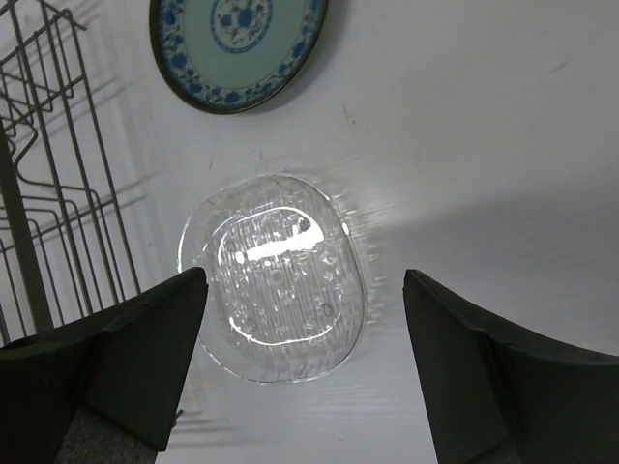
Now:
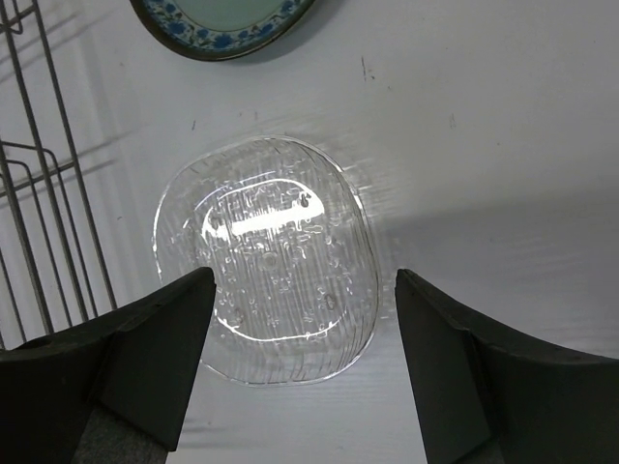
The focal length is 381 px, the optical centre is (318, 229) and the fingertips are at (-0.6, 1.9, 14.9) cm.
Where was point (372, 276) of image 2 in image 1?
[358, 287]
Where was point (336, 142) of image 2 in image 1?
[326, 175]
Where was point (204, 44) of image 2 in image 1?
[217, 100]
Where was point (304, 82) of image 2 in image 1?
[298, 127]
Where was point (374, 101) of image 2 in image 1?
[355, 141]
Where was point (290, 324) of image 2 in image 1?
[294, 330]
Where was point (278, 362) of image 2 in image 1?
[284, 363]
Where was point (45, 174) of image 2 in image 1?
[92, 209]
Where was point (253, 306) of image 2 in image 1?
[263, 316]
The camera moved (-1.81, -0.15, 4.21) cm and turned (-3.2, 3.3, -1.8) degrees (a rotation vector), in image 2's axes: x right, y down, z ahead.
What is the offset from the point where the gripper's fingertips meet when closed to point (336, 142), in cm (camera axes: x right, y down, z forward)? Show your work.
Match in image 1: (326, 175)
Lens distortion: small
Corrected for the turn = (326, 175) rotated by (3.2, -3.3, 1.8) degrees = (306, 153)
Shift in x = 306 − 336 = -30 px
Pixels from centre = 306 − 318 = -12 px
Depth = (focal length × move right − pixels from centre × move ahead) / shift = (381 × (-1.81) − (-12) × 4.21) / (-30) = (-689.61 − (-50.52)) / (-30) = -639.09 / (-30) = 21.3 cm
Right of the camera = (x − centre x) × depth / focal length = (336 − 318) × 21.3 / 381 = 1.0 cm
Down from the camera = (y − centre y) × depth / focal length = (142 − 229) × 21.3 / 381 = -4.9 cm
Offset = (right, down, depth) − fingertips = (1.0, -4.9, 21.3) − (-0.6, 1.9, 14.9) = (1.6, -6.8, 6.4) cm
Is that point where the fingertips would close? no
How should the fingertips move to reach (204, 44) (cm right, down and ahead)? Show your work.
Match in image 1: (217, 100)
Lens distortion: small
Corrected for the turn = (217, 100) rotated by (3.2, -3.3, 1.8) degrees = (195, 70)
Shift in y = 70 − 44 = 26 px
Pixels from centre = 70 − 229 = -159 px
Depth = (focal length × move down − pixels from centre × move ahead) / shift = (381 × (-0.15) − (-159) × 4.21) / 26 = (-57.15 − (-669.39)) / 26 = 612.24 / 26 = 23.5 cm
Right of the camera = (x − centre x) × depth / focal length = (204 − 318) × 23.5 / 381 = -7.0 cm
Down from the camera = (y − centre y) × depth / focal length = (44 − 229) × 23.5 / 381 = -11.4 cm
Offset = (right, down, depth) − fingertips = (-7.0, -11.4, 23.5) − (-0.6, 1.9, 14.9) = (-6.4, -13.3, 8.6) cm
Is that point where the fingertips would close? no
